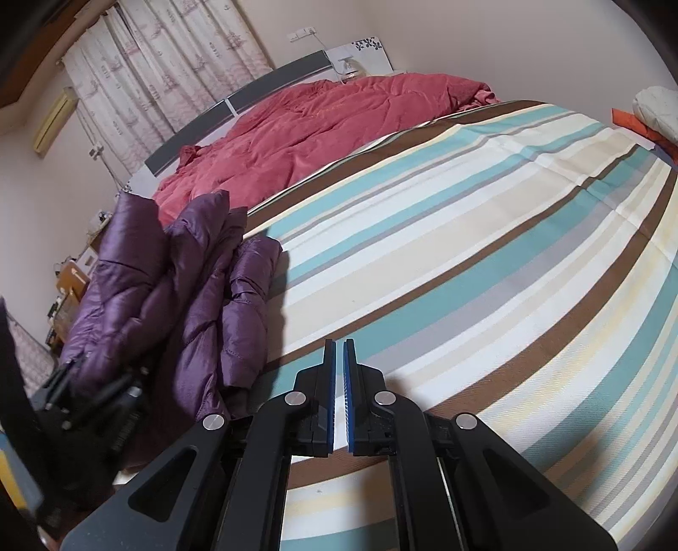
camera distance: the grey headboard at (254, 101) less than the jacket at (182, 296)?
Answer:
No.
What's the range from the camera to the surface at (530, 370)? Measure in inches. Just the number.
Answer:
4
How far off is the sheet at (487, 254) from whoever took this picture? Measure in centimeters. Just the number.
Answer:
17
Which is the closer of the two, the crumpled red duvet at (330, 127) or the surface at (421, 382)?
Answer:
surface at (421, 382)
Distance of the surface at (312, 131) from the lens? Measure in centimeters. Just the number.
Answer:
67
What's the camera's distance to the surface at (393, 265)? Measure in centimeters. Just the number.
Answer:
20
